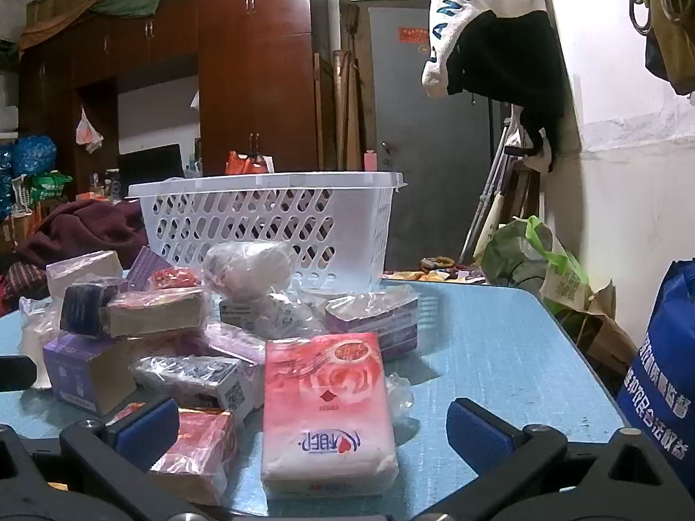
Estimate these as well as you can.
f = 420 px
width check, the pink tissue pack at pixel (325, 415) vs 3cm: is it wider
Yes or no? yes
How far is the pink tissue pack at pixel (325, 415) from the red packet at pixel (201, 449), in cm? 5.4cm
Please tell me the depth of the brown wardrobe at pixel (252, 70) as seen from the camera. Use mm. 2355mm
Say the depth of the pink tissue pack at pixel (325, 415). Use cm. 17.0cm
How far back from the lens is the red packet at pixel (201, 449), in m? 0.164m
